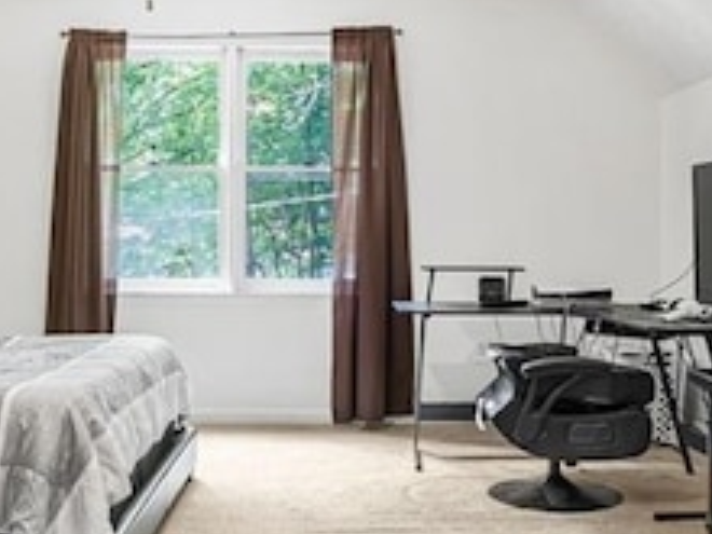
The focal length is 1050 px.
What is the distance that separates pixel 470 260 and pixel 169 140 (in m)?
1.92

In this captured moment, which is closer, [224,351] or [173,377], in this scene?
[173,377]

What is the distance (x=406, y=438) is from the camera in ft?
18.8

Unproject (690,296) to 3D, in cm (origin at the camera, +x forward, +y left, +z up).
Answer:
(573, -182, -15)

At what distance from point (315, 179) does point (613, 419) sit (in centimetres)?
268

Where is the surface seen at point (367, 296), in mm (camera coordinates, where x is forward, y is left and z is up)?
(5958, -65, -162)

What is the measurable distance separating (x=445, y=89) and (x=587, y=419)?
2.59 metres

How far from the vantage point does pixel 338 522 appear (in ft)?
13.7

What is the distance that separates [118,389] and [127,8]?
3184 mm

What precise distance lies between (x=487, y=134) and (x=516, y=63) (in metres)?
0.45

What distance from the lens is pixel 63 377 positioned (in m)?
3.44

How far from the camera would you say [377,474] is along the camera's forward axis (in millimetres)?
4941

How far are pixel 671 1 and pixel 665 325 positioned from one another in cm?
166

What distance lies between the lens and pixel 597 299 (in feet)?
17.8

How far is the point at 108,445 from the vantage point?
326cm

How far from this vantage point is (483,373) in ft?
20.2

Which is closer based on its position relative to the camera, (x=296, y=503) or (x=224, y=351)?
(x=296, y=503)

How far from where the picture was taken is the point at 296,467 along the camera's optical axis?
5.05 metres

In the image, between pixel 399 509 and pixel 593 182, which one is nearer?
pixel 399 509

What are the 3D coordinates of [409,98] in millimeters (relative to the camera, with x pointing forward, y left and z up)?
(6105, -313, 987)

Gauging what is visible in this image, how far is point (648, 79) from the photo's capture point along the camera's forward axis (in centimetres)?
613
